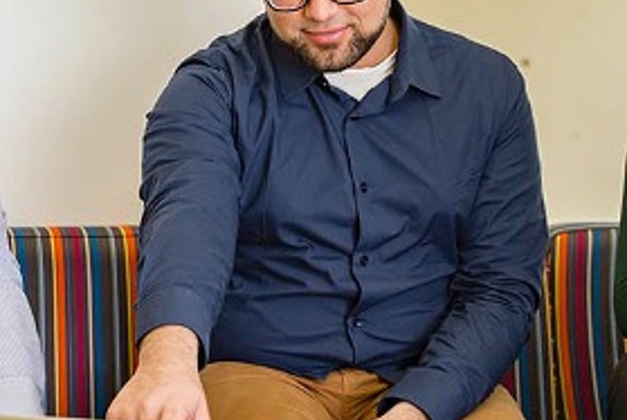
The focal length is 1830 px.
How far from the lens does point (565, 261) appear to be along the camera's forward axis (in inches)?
118

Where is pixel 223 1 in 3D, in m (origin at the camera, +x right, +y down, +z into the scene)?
(-0.15, -0.35, 3.08)

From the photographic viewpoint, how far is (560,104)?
506 cm

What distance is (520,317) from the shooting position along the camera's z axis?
2.62 metres

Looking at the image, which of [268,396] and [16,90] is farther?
[16,90]

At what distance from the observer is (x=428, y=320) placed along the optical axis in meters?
2.65

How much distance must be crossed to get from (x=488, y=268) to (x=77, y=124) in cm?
79

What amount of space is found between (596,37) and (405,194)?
2566mm

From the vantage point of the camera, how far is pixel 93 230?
2.89 meters

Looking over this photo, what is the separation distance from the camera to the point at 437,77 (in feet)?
8.85

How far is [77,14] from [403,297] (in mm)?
788

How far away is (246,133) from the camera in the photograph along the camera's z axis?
2.63 meters

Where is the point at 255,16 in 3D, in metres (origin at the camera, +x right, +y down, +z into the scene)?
(-0.10, -0.32, 3.04)

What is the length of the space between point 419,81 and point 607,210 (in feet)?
8.23

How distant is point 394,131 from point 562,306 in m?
0.51

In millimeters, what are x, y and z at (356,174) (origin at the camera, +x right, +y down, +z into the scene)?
(62, -52, 2641)

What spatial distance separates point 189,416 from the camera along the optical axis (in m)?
2.09

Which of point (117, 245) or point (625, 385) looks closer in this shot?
point (625, 385)

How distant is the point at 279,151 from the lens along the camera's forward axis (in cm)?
264

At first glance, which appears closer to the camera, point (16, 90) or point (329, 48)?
point (329, 48)

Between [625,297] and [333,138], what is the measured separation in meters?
0.48
